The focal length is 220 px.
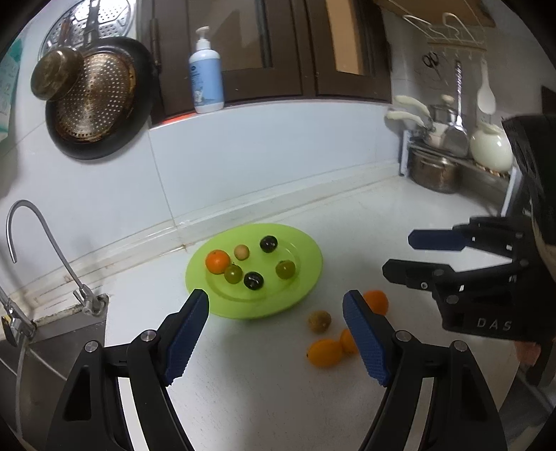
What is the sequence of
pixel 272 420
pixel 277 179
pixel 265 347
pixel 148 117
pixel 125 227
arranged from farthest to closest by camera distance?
pixel 277 179
pixel 125 227
pixel 148 117
pixel 265 347
pixel 272 420

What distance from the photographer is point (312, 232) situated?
430 mm

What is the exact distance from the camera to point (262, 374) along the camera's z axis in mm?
199

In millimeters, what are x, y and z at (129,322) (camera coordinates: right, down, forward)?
(-236, 152, 259)

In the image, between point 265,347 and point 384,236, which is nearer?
point 265,347

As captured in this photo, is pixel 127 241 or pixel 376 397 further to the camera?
pixel 127 241

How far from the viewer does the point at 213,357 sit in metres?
0.219

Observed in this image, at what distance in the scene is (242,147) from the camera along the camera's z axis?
41.4 cm

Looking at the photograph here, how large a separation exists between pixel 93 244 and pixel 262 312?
0.379 meters

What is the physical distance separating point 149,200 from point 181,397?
0.342 m

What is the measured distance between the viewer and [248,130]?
1.323 ft

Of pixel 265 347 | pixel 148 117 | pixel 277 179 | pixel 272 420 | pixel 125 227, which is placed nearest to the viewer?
pixel 272 420

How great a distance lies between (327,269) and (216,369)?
0.221 m

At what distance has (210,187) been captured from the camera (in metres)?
0.418

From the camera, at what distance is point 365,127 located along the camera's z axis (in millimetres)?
535

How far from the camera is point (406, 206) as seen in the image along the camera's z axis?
48.9 cm

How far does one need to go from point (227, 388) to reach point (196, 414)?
0.164 ft

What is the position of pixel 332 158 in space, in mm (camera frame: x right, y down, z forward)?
(140, -173, 532)

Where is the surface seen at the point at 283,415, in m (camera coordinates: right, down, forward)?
(0.006, 0.188, 0.155)

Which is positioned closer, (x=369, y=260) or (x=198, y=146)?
(x=369, y=260)

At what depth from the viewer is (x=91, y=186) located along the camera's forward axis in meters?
0.290

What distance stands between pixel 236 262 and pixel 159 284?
0.148 metres

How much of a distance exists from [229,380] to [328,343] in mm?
118
